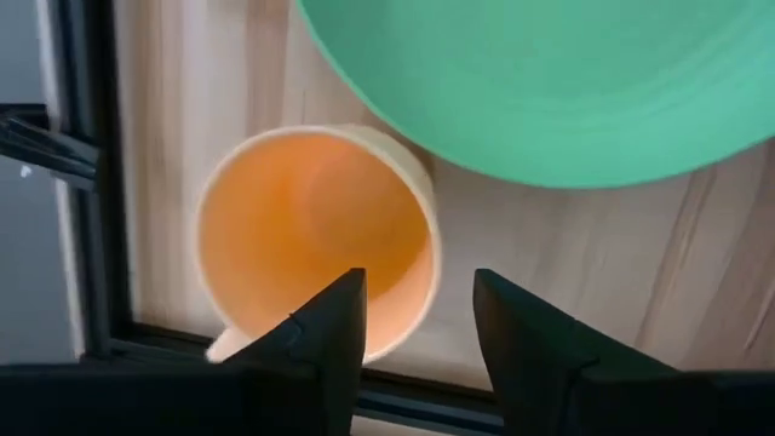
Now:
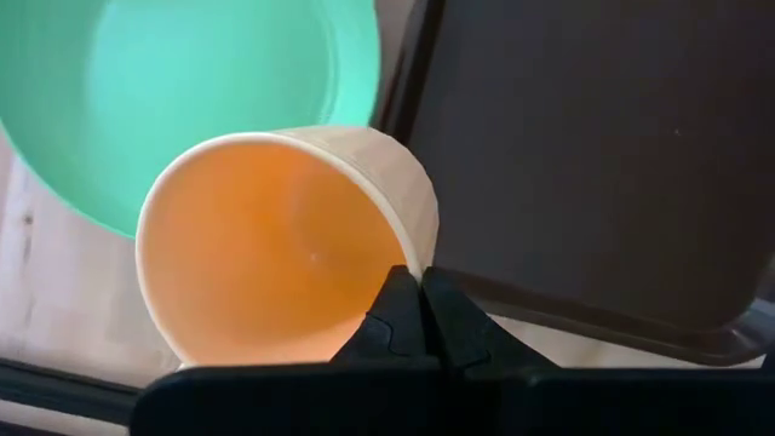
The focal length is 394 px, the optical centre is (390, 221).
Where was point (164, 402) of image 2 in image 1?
on the gripper
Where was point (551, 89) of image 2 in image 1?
out of view
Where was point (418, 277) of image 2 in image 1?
on the gripper
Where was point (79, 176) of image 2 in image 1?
[401, 92]
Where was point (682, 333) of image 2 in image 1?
out of view
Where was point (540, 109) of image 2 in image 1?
out of view
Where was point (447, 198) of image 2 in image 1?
out of view
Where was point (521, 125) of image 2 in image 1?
out of view
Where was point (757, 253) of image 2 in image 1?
out of view
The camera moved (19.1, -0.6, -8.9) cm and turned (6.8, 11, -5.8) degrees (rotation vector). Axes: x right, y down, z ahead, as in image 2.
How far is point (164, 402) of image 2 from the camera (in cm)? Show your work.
In image 1: it moves with the camera, so can't triangulate
Estimated depth ≈ 3.5 cm
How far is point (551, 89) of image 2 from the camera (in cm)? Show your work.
In image 1: out of view, so can't triangulate
Estimated depth ≈ 29.3 cm
